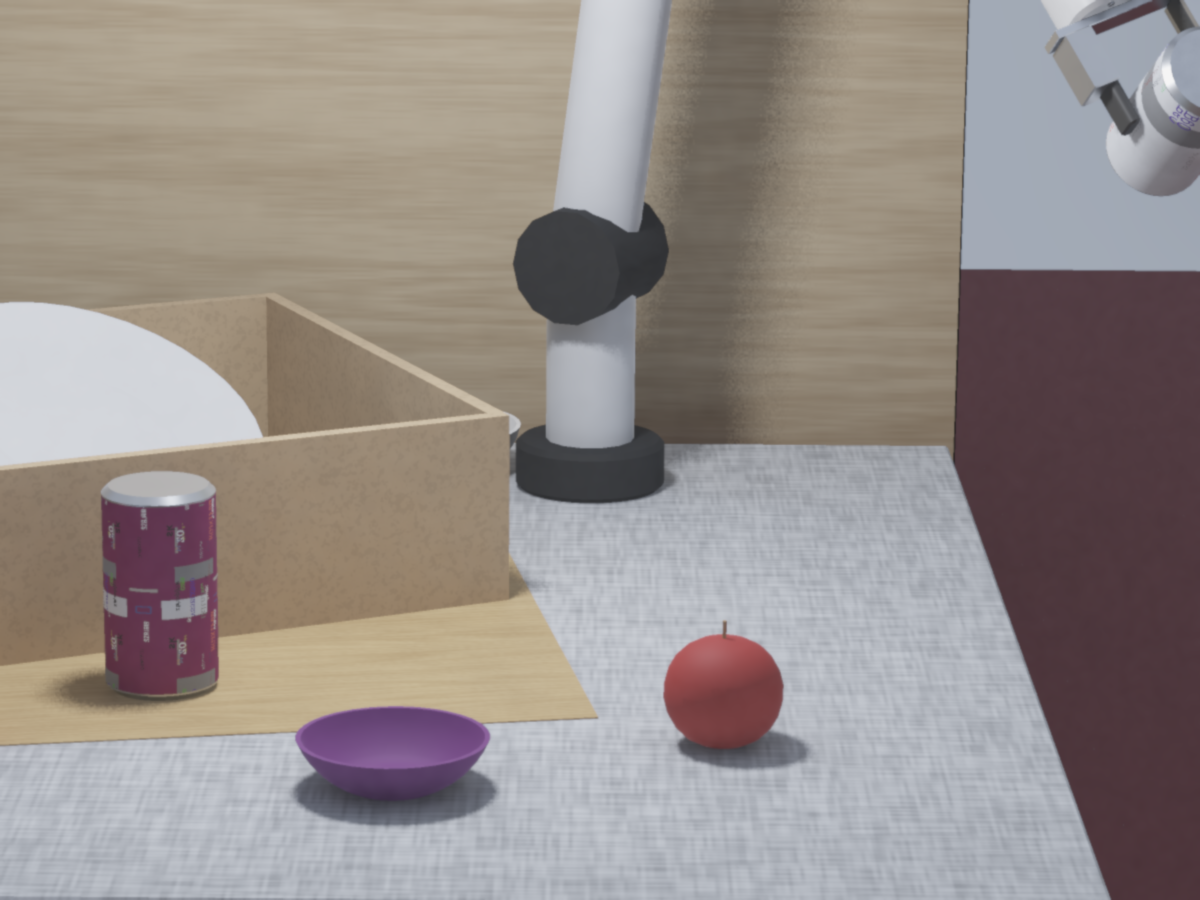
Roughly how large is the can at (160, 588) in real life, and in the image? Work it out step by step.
True span: about 13.2 cm
Edges: (157, 472), (163, 700)
Span in the image = sqrt((163 - 157)^2 + (700 - 472)^2) = 228 px
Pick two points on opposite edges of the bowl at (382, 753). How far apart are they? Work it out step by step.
True span: about 9.6 cm
Edges: (302, 753), (482, 753)
Span in the image = 482 - 302 = 180 px
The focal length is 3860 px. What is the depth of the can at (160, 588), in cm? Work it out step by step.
Distance = focal length * true span / span in the image = 3860 * 13.2 / 228 = 223.5 cm
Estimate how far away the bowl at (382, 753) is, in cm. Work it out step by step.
Distance = focal length * true span / span in the image = 3860 * 9.6 / 180 = 205.9 cm
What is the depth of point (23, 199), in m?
2.85
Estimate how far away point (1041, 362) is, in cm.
621.7
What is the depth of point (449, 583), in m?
2.42
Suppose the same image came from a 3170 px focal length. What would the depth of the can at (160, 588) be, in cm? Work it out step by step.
Distance = focal length * true span / span in the image = 3170 * 13.2 / 228 = 183.5 cm
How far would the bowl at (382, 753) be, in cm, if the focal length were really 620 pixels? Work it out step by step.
Distance = focal length * true span / span in the image = 620 * 9.6 / 180 = 33.1 cm
